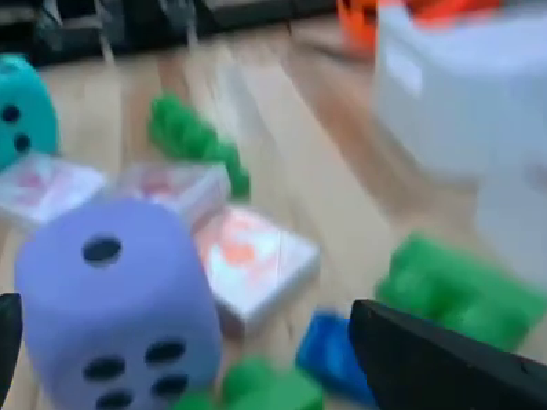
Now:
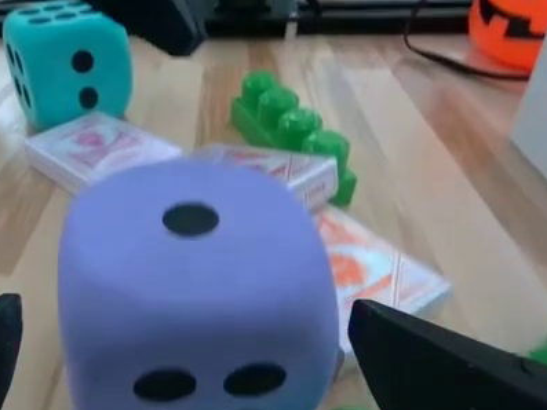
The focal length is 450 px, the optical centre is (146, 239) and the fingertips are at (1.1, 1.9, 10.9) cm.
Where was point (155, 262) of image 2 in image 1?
[81, 285]
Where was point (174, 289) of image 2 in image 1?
[96, 303]
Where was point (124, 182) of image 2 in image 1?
[53, 230]
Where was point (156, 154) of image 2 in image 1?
[87, 185]
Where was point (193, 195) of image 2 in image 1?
[103, 231]
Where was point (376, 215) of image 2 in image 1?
[271, 199]
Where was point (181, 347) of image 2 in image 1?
[110, 340]
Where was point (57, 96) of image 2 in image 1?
out of view
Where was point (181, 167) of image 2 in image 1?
[95, 210]
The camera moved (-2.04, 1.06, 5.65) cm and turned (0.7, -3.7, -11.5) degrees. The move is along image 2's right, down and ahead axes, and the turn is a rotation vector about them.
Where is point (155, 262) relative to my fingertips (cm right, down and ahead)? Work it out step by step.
Match in image 1: (81, 285)
Lens distortion: small
Corrected for the turn = (81, 285) rotated by (-0.7, 3.7, 11.5) degrees = (102, 279)
Shift in x = 102 − 155 = -53 px
Pixels from centre = 102 − 146 = -44 px
Depth = (focal length × move right − pixels from centre × move ahead) / shift = (450 × (-2.04) − (-44) × 5.65) / (-53) = (-918 − (-248.6)) / (-53) = -669.4 / (-53) = 12.6 cm
Right of the camera = (x − centre x) × depth / focal length = (155 − 146) × 12.6 / 450 = 0.3 cm
Down from the camera = (y − centre y) × depth / focal length = (262 − 239) × 12.6 / 450 = 0.6 cm
Offset = (right, down, depth) − fingertips = (0.3, 0.6, 12.6) − (1.1, 1.9, 10.9) = (-0.8, -1.3, 1.7) cm
If I closed now, would that point be between the fingertips? no
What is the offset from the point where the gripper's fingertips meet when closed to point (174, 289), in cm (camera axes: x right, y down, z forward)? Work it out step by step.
Match in image 1: (96, 303)
Lens distortion: small
Corrected for the turn = (96, 303) rotated by (-0.7, 3.7, 11.5) degrees = (113, 300)
Shift in x = 113 − 174 = -61 px
Pixels from centre = 113 − 146 = -33 px
Depth = (focal length × move right − pixels from centre × move ahead) / shift = (450 × (-2.04) − (-33) × 5.65) / (-61) = (-918 − (-186.45)) / (-61) = -731.55 / (-61) = 12.0 cm
Right of the camera = (x − centre x) × depth / focal length = (174 − 146) × 12.0 / 450 = 0.7 cm
Down from the camera = (y − centre y) × depth / focal length = (289 − 239) × 12.0 / 450 = 1.3 cm
Offset = (right, down, depth) − fingertips = (0.7, 1.3, 12.0) − (1.1, 1.9, 10.9) = (-0.4, -0.6, 1.1) cm
If I closed now, would that point be between the fingertips? maybe
